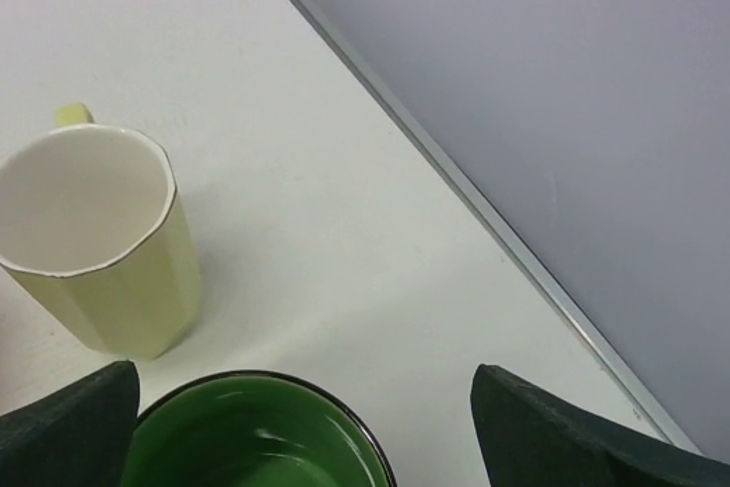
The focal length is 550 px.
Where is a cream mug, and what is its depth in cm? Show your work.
Position in the image: (81, 217)
Endpoints: (22, 148), (193, 319)
Size in the image = sqrt((193 - 22)**2 + (319 - 148)**2) = 242 px
Physical size ~ 11.7 cm
Depth = focal length * physical size / size in the image = 550 * 11.7 / 242 = 26.6 cm
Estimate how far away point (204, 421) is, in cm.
22.8
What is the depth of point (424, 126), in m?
0.45
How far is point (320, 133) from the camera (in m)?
0.40
